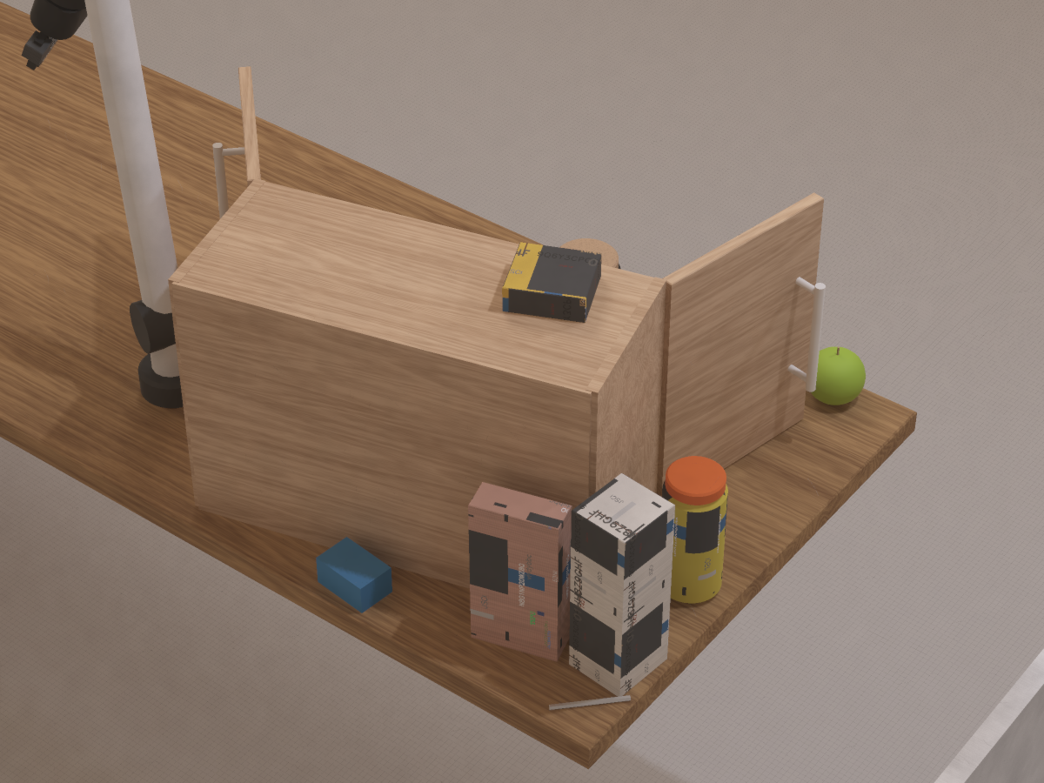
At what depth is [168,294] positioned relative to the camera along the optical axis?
2615 millimetres

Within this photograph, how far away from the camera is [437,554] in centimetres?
246.2

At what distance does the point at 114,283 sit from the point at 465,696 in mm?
762

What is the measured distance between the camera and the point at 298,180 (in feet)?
9.912

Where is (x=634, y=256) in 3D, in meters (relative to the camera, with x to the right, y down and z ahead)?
(0.197, -0.237, 4.285)

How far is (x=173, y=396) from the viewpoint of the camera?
2.674m

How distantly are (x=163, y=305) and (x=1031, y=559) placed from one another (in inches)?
63.74

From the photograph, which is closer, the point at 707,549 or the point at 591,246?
the point at 707,549

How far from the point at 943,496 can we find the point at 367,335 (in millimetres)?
1712

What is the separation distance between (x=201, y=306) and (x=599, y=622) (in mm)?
493

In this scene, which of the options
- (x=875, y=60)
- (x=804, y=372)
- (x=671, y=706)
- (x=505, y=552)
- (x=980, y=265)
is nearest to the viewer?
(x=505, y=552)

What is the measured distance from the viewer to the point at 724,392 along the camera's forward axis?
8.310 feet

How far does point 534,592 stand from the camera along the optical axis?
2346 mm

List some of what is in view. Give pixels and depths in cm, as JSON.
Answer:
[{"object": "box", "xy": [552, 282], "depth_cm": 232.5}]

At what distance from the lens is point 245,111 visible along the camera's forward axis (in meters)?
2.602

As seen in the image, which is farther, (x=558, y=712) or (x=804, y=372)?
(x=804, y=372)

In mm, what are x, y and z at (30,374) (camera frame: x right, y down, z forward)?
(-550, -19, 2735)

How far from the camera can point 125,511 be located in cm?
378.7
